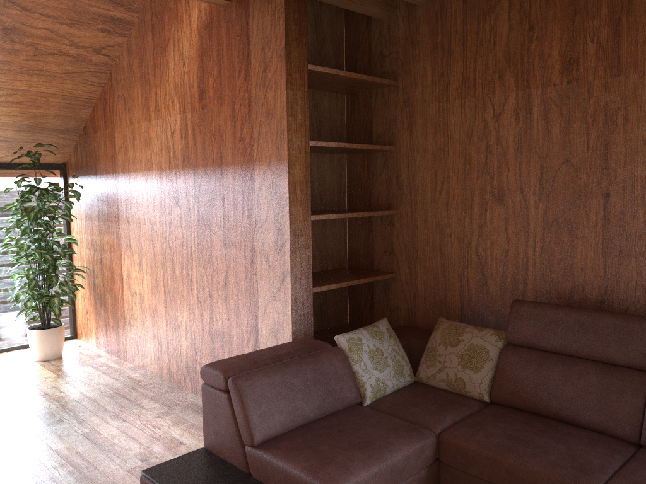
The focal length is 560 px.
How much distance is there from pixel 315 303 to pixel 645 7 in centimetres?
228

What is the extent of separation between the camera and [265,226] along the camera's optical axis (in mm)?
2908

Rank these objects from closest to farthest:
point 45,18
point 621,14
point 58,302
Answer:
point 621,14, point 45,18, point 58,302

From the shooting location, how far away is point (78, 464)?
2682mm

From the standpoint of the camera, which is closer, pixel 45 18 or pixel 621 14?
pixel 621 14

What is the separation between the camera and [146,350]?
4.02 metres

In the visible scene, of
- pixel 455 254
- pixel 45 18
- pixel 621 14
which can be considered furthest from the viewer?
pixel 45 18

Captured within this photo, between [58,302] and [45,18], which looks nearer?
[45,18]

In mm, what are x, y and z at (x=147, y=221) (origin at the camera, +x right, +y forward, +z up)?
(-1268, 3848, 163)

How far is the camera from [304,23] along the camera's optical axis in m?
2.76

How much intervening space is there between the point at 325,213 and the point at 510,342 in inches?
46.3

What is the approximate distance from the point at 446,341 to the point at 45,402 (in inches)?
98.8

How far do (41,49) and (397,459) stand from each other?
336 cm

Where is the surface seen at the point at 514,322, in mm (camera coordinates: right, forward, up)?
(849, 2604, -359)

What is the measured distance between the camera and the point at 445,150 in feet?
10.1

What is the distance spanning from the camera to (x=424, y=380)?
9.13 feet

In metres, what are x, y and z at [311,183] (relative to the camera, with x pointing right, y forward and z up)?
(-0.13, 3.42, 0.38)

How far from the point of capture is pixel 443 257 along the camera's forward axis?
10.3 feet

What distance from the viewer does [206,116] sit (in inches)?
127

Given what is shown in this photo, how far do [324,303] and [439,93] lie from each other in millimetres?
1446

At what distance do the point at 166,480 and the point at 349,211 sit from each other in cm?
175

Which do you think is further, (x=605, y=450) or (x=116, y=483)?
(x=116, y=483)

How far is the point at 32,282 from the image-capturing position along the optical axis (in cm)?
428
